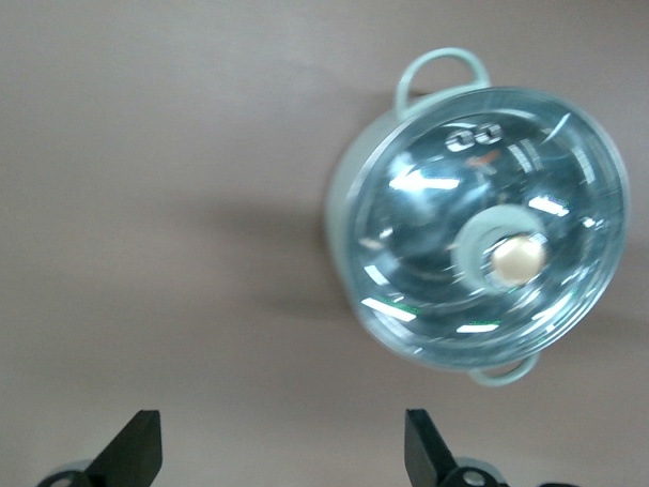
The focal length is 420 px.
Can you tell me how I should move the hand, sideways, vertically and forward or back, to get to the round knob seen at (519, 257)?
15.6 centimetres to the right; 5.4 centimetres up; 13.0 centimetres forward.
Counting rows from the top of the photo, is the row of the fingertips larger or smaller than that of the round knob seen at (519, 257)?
Larger.
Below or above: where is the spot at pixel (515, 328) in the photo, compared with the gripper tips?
Above.
